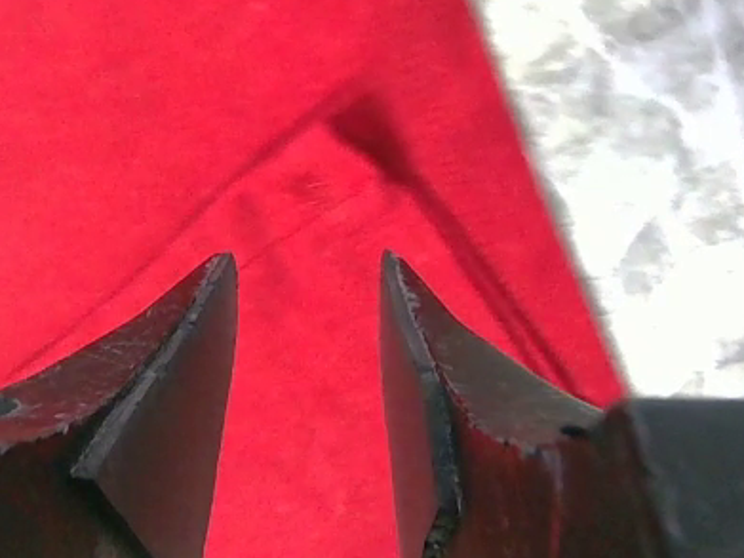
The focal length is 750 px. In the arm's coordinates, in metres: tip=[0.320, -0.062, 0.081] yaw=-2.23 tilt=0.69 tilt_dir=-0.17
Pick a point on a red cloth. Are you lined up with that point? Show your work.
Red cloth: at (90, 12)
Going straight down, the gripper lands at: (397, 187)
Error right in the picture ≈ -0.102 m
Error up in the picture ≈ 0.045 m
Picture right, in the arm's axes = (cos(yaw), sin(yaw)) = (cos(-2.23), sin(-2.23)) = (-0.612, -0.790)
Picture up, in the arm's axes = (-sin(yaw), cos(yaw)) = (0.790, -0.612)
Move = error right · picture right + error up · picture up = -0.102 · (-0.612, -0.790) + 0.045 · (0.790, -0.612) = (0.098, 0.053) m
Target = tip + move = (0.320, -0.062) + (0.098, 0.053) = (0.418, -0.009) m
Distance to move = √(0.098² + 0.053²) = 0.111 m
Lined up (within 0.02 m)? 0.111 ≥ 0.02, so no
